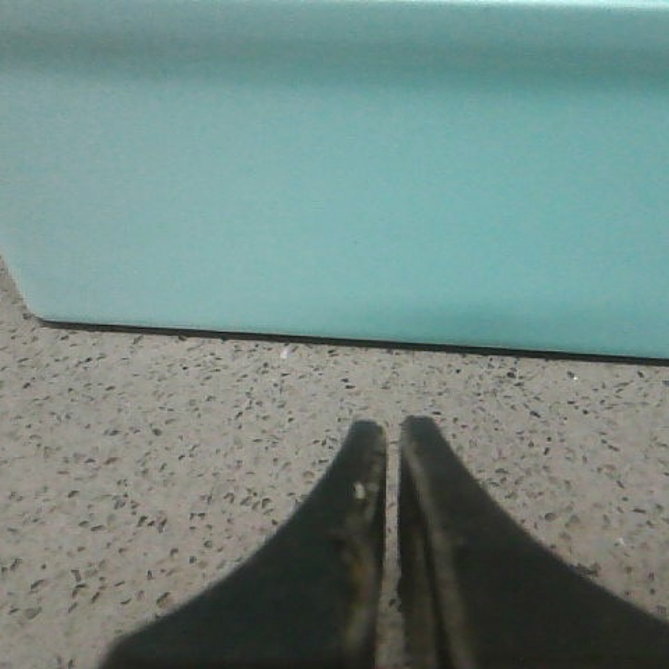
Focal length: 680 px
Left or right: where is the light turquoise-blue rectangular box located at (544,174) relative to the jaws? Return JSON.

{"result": "right"}

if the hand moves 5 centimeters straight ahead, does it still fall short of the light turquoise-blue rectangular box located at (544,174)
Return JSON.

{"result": true}

